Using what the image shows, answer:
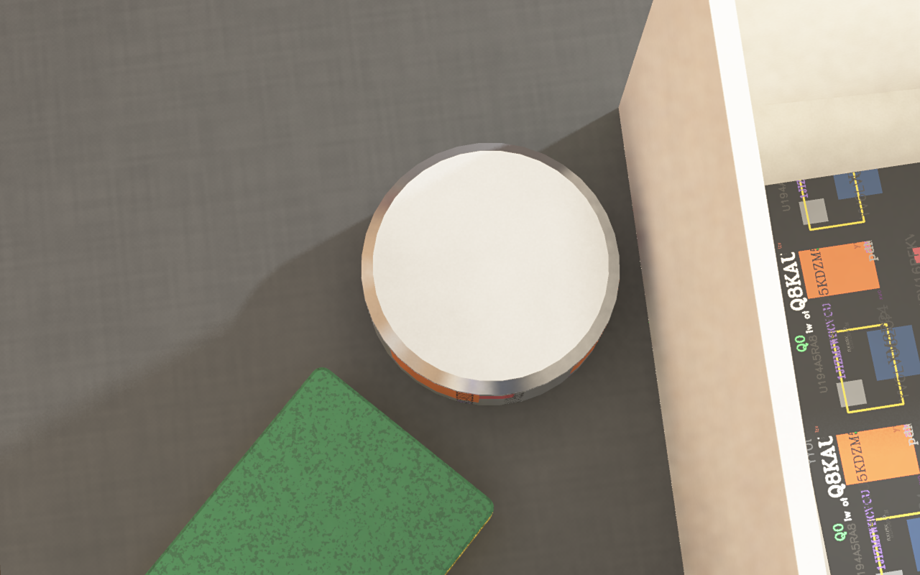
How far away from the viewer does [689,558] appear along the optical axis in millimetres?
482

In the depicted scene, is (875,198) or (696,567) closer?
(696,567)

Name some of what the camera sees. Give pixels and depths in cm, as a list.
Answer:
- can (489, 273): 48.2 cm

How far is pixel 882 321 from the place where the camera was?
0.49m

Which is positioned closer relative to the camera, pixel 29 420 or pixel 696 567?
pixel 696 567

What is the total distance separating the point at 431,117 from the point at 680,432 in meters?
0.14

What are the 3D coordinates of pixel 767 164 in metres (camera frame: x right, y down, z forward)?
(0.109, -0.043, 0.523)

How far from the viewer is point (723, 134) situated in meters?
0.36

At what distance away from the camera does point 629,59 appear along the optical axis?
1.752ft

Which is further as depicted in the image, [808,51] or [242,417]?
[242,417]

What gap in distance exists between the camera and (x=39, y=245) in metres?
0.52

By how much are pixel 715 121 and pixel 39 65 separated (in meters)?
0.28

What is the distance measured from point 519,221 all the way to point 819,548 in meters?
0.18

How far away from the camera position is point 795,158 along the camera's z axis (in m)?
0.52

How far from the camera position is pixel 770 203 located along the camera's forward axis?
0.50 m

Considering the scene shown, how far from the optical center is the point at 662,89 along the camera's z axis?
1.431 feet

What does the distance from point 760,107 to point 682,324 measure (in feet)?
0.39

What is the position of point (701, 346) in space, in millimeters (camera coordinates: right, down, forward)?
(68, 17, 419)
